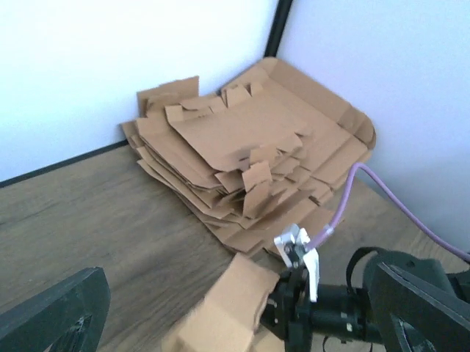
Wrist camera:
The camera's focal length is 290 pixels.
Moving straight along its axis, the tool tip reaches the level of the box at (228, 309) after 12.0 cm.
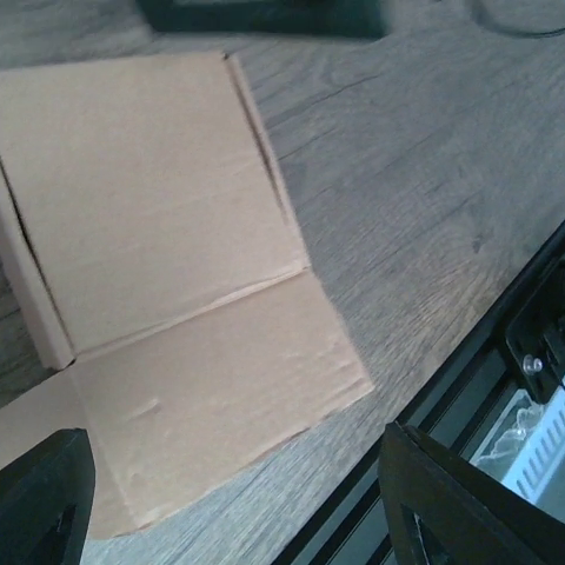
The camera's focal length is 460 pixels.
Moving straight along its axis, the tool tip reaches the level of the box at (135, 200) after 9.3 cm.
